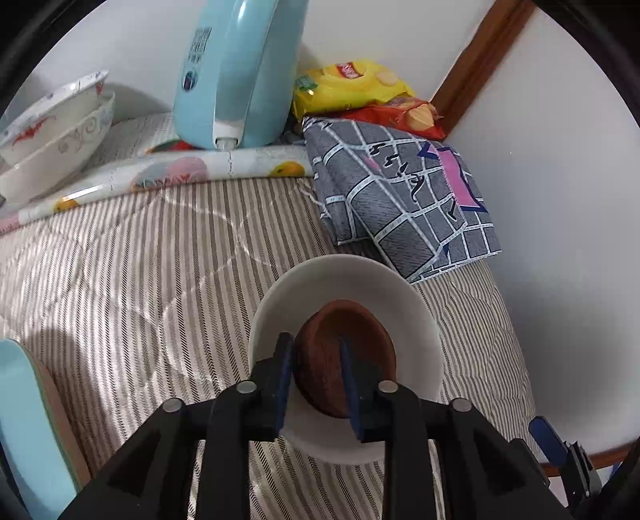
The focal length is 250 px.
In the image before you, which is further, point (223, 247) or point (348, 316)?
point (223, 247)

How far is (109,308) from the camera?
0.138 m

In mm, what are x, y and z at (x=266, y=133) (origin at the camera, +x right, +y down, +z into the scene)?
(-56, -163, 240)

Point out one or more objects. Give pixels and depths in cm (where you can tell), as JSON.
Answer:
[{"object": "striped quilt", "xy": [139, 272], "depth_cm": 15.9}, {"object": "small brown clay bowl", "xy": [321, 363]}, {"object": "light blue electric kettle", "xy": [236, 72]}, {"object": "white bowl", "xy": [348, 287], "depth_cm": 16.0}, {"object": "yellow crisp bag", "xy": [351, 88], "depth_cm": 25.5}, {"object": "folded grey checked cloth", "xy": [399, 200], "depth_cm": 20.6}]

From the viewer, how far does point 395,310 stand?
0.536ft

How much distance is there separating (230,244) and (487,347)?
311 millimetres

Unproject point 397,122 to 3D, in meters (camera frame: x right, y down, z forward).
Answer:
(0.110, -0.209, 0.270)

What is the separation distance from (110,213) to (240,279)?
0.153 metres

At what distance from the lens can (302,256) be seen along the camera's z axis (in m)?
0.213

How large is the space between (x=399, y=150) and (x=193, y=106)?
22.9 centimetres

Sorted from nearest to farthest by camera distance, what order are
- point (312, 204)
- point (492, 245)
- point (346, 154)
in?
point (346, 154) → point (312, 204) → point (492, 245)

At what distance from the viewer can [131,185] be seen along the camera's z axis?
0.171 m

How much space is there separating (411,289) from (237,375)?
0.132 m

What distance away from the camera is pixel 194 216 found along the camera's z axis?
0.198m

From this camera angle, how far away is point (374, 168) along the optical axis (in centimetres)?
21.7

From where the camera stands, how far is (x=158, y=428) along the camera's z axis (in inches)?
2.08

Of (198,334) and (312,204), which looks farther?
(312,204)

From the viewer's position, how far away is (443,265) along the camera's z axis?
270mm
